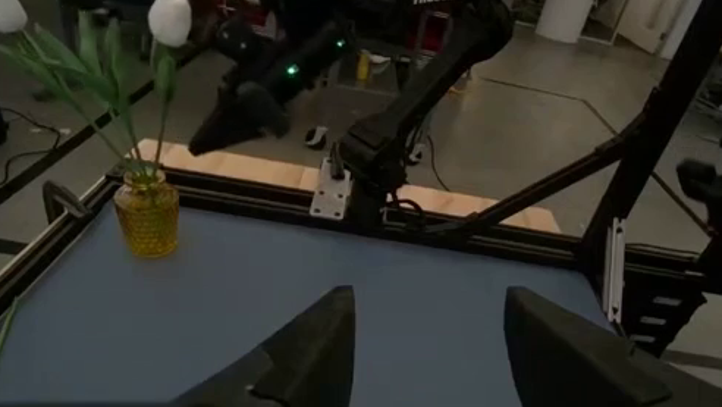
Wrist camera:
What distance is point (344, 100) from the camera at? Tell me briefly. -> Somewhere near 11.4 ft.
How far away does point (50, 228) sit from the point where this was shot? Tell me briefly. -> Looks like 2.0 ft.
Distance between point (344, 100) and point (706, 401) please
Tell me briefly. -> Estimated: 11.5 ft.
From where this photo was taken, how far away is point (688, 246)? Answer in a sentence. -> It's roughly 8.3 ft from the lens.
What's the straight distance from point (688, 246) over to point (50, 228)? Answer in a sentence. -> It's about 9.7 ft.
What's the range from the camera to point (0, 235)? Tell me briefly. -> About 6.0 ft.
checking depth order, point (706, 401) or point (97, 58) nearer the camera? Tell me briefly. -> Should be point (706, 401).
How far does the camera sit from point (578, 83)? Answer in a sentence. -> Point (578, 83) sits about 15.8 ft away.
